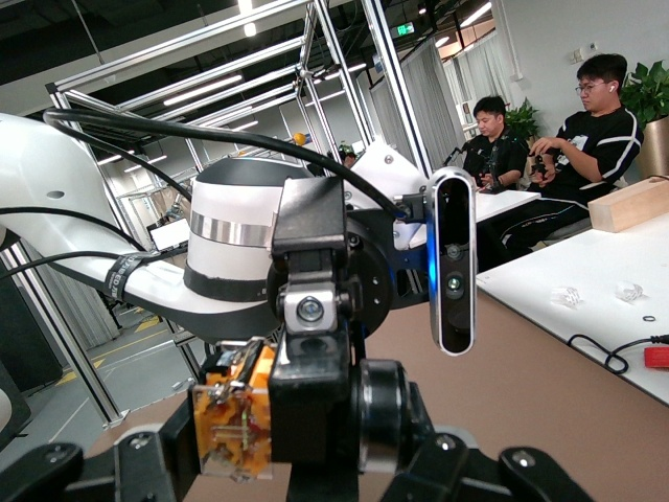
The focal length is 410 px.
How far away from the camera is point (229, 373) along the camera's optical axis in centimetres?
11.9

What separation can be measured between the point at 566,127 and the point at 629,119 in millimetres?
374

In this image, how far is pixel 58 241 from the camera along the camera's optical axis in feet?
1.149

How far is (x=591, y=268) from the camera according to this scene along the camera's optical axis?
1.087 m

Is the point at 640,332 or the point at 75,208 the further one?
the point at 640,332

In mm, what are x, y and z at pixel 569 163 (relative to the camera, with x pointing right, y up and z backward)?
(1294, 497, -2239)

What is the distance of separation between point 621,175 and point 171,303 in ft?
8.142

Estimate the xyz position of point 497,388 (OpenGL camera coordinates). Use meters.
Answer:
(0.308, -0.261, -0.774)

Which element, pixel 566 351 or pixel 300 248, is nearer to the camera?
pixel 300 248

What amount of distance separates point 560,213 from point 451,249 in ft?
7.661

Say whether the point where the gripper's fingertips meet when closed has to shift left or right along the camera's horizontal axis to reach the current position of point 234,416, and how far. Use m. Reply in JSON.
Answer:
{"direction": "left", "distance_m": 0.018}

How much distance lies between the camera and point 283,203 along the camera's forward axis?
15.3 centimetres

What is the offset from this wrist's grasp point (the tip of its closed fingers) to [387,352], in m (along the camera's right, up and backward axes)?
(0.140, -0.199, -0.880)

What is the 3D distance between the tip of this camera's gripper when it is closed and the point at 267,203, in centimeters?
14.1

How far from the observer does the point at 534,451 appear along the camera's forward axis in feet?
0.341

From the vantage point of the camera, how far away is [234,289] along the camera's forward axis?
0.285m

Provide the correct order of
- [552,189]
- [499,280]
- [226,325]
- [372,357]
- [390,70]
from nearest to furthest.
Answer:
[226,325]
[372,357]
[390,70]
[499,280]
[552,189]

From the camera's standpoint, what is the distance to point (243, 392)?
0.114 metres

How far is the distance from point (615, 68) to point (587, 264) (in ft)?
4.946

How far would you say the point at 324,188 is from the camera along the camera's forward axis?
15.9 cm

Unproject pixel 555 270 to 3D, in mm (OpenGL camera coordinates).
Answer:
(622, -50, -1144)

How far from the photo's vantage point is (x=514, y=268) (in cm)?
125.7

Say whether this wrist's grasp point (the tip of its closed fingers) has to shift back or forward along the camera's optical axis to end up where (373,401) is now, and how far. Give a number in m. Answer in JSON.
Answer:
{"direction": "back", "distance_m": 0.049}

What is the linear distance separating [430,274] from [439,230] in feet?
0.073

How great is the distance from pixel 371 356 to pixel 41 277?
0.936 m

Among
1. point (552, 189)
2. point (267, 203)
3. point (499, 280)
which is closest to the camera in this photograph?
point (267, 203)

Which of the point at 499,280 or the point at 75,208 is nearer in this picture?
the point at 75,208
